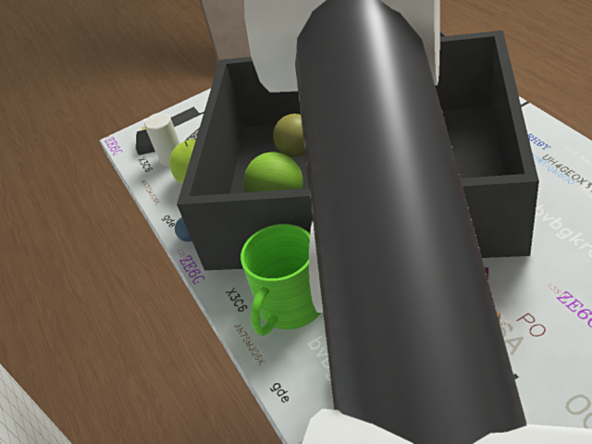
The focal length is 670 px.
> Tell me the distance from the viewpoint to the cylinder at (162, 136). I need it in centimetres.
97.9 centimetres
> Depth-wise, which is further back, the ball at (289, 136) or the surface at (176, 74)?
the surface at (176, 74)
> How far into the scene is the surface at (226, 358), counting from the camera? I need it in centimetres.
178.2 centimetres
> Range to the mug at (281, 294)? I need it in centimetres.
72.6 centimetres
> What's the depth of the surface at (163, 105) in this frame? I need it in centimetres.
267.3 centimetres
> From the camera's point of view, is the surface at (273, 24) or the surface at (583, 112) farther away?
the surface at (583, 112)
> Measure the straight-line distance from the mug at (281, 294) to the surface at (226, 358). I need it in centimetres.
110.8 centimetres
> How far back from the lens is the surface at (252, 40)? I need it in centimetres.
39.2 centimetres
